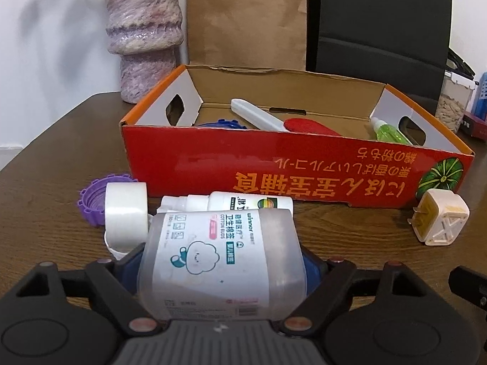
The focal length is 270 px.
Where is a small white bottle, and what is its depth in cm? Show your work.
Position in the image: (220, 200)
Edges: (161, 202), (292, 203)
Size in the image = sqrt((292 - 161)^2 + (203 - 202)^2) = 131 px
True size: about 9.7 cm
Depth = focal length * true size / size in the image = 270 * 9.7 / 131 = 20.0 cm
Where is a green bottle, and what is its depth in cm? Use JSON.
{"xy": [386, 133], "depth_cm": 29.9}
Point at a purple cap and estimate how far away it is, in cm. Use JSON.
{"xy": [91, 202], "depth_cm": 20.1}
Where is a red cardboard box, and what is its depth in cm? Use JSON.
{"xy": [180, 159], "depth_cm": 20.3}
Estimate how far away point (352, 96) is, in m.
0.37
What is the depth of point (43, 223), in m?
0.20
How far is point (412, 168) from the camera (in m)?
0.19
